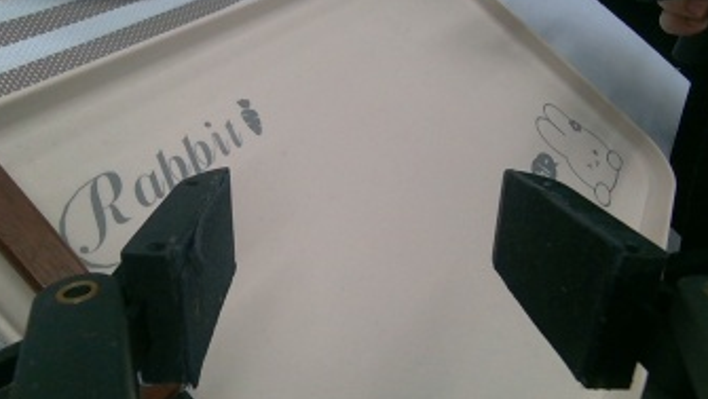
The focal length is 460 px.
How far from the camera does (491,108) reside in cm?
30.6

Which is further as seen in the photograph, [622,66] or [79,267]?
[622,66]

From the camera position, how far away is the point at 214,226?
0.088 metres

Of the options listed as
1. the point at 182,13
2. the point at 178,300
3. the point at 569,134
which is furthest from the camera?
the point at 569,134

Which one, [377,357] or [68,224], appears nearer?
[68,224]

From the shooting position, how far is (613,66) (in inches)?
17.29

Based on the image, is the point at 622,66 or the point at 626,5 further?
the point at 626,5

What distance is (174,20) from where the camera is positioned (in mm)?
219

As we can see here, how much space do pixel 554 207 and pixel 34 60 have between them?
0.195 m

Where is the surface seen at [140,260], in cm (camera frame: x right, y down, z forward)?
(-3.3, 0.9, 6.8)

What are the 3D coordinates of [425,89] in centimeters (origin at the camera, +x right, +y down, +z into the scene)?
(4.3, -6.7, 28.3)

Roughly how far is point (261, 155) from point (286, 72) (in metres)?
0.057

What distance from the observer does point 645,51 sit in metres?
0.494

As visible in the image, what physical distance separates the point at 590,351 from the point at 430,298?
0.128 meters

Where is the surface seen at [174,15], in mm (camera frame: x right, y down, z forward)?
(-90, -92, 221)

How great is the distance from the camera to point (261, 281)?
0.171 m

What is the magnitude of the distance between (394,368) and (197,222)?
0.415 feet

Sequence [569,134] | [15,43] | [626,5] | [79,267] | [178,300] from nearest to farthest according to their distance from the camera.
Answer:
[178,300] → [79,267] → [15,43] → [569,134] → [626,5]

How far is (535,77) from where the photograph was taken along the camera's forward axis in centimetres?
35.6

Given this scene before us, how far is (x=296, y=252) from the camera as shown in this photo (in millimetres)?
185

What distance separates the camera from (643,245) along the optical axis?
76mm

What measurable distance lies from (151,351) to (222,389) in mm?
85
